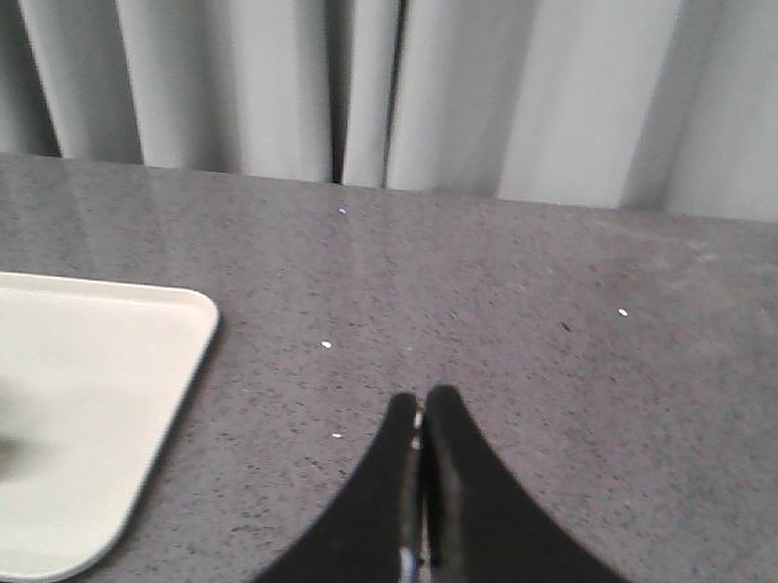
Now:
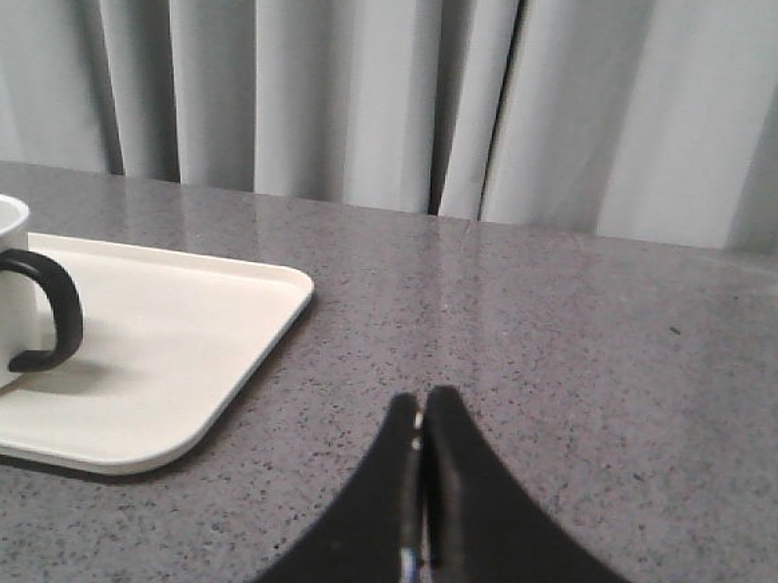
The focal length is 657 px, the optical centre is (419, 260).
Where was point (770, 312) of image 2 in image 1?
[652, 291]
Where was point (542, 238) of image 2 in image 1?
[447, 210]
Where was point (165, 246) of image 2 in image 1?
[54, 259]
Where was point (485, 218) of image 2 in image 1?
[390, 185]
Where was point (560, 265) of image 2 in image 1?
[464, 247]
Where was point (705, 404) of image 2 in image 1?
[587, 418]
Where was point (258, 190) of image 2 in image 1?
[149, 161]
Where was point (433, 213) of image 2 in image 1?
[337, 181]
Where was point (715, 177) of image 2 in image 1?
[611, 143]
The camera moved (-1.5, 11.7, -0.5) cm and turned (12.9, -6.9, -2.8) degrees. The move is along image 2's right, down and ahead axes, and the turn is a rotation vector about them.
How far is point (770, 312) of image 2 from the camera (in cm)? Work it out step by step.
Same point in image 1: (652, 291)
Lens distortion: small
Corrected for the turn = (652, 291) rotated by (-12.9, 6.9, 2.8) degrees = (752, 464)
Parallax in y = 464 - 312 = 152 px
Pixels from centre = 464 - 260 = 204 px
Depth = (focal length · move down - pixels from centre · move ahead) / parallax = (657 · 11.7 - 204 · (-0.5)) / 152 = (7686.9 - (-102)) / 152 = 7788.9 / 152 = 51.2 cm
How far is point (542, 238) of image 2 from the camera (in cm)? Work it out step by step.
Same point in image 1: (447, 210)
Lens distortion: small
Corrected for the turn = (447, 210) rotated by (-12.9, 6.9, 2.8) degrees = (527, 363)
Parallax in y = 363 - 238 = 125 px
Pixels from centre = 363 - 260 = 103 px
Depth = (focal length · move down - pixels from centre · move ahead) / parallax = (657 · 11.7 - 103 · (-0.5)) / 125 = (7686.9 - (-51.5)) / 125 = 7738.4 / 125 = 61.9 cm
